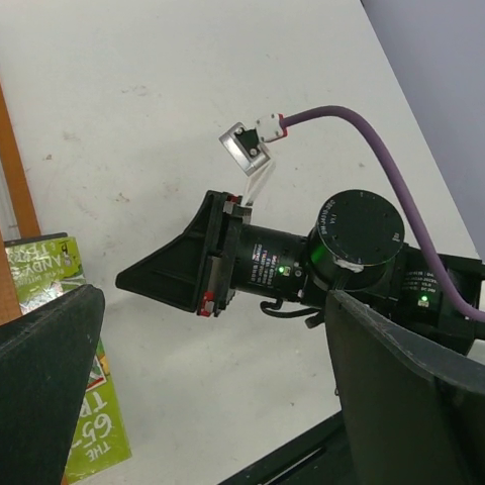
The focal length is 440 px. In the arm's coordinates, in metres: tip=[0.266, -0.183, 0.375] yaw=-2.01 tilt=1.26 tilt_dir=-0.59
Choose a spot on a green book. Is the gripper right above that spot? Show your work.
Green book: at (45, 268)
Going straight down, the gripper lands at: (78, 366)
Gap right in the image ≈ -0.048 m
Gap up in the image ≈ 0.072 m
Image right, in the arm's axes = (cos(yaw), sin(yaw)) = (cos(-2.01), sin(-2.01)) = (-0.425, -0.905)
Image up, in the arm's axes = (-sin(yaw), cos(yaw)) = (0.905, -0.425)
Move = gap right × image right + gap up × image up = -0.048 × (-0.425, -0.905) + 0.072 × (0.905, -0.425) = (0.086, 0.013) m
Target = tip + move = (0.266, -0.183) + (0.086, 0.013) = (0.352, -0.170) m
Length of the move = √(0.086² + 0.013²) = 0.087 m
Lined up (within 0.02 m)? 0.087 ≥ 0.02, so no
